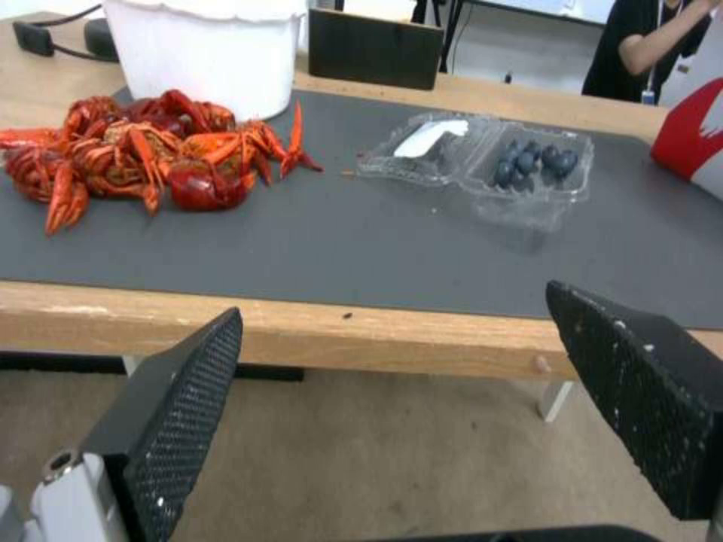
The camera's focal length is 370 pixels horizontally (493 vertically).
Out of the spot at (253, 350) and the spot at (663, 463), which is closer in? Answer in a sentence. Checking the spot at (253, 350) against the spot at (663, 463), the one with less depth is the spot at (663, 463).
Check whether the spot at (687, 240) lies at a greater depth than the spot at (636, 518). no
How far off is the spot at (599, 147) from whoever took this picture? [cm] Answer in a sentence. The spot at (599, 147) is at a depth of 54.2 cm.
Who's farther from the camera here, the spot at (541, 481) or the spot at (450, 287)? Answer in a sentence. Measured from the camera, the farther of the spot at (541, 481) and the spot at (450, 287) is the spot at (541, 481).
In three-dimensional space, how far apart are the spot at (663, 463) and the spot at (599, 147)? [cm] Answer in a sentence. The estimated distance from the spot at (599, 147) to the spot at (663, 463) is 58.0 cm.
